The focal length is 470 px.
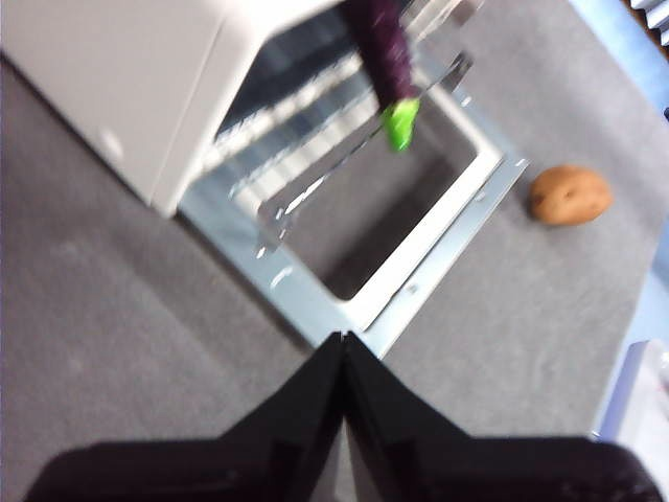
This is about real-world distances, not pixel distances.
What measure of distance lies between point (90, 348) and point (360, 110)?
261mm

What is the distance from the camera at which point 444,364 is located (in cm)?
39.3

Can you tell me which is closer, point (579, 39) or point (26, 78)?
point (26, 78)

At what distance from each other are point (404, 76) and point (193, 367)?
0.235 m

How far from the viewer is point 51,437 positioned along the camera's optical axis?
0.837 ft

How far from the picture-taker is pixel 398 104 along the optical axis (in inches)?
12.62

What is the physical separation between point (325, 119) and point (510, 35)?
14.58 inches

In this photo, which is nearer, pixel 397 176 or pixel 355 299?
pixel 355 299

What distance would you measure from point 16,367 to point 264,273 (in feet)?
0.468

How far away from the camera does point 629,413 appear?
1.590ft

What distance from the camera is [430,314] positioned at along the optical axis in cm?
40.2

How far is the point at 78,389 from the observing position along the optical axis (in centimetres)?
26.8

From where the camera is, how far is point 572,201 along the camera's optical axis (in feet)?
1.553

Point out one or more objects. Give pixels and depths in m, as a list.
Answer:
- eggplant [381, 50]: 0.319 m

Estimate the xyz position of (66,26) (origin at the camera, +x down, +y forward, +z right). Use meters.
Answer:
(-0.103, 0.217, -0.126)

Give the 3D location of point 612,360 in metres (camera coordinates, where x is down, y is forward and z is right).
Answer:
(0.113, 0.498, 0.281)

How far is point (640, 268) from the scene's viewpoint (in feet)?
1.896

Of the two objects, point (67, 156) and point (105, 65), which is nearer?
point (105, 65)
